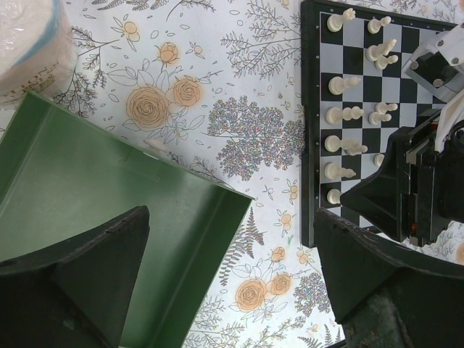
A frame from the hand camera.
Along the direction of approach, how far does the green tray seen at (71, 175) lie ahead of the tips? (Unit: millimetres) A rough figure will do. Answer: 78 mm
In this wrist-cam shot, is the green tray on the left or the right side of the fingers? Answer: Left
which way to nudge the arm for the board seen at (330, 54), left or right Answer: Right
